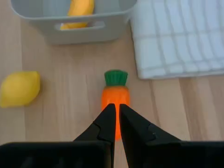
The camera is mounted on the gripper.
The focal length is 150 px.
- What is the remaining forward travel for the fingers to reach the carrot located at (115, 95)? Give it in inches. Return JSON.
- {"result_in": 3.0}
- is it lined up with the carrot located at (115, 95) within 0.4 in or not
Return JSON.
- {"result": false}
